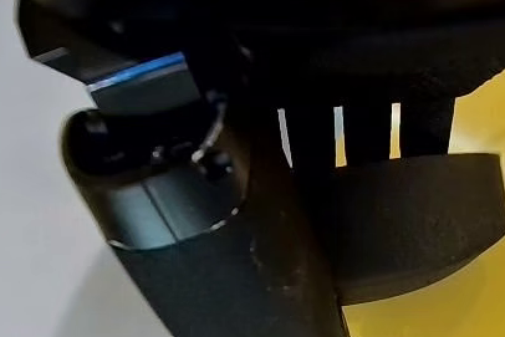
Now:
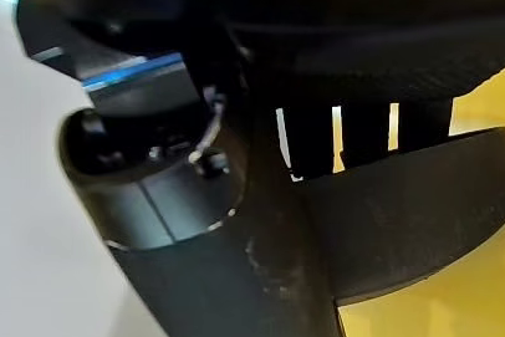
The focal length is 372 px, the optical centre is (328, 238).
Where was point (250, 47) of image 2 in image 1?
on the gripper
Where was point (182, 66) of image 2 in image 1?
on the gripper
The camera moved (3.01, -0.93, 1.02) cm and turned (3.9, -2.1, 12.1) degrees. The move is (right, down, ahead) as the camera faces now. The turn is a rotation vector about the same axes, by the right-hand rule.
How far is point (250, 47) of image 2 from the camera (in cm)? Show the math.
In image 1: it moves with the camera, so can't triangulate
Depth by eye ≈ 4.8 cm
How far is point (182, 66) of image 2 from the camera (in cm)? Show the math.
In image 1: it moves with the camera, so can't triangulate
Depth by eye ≈ 4.8 cm
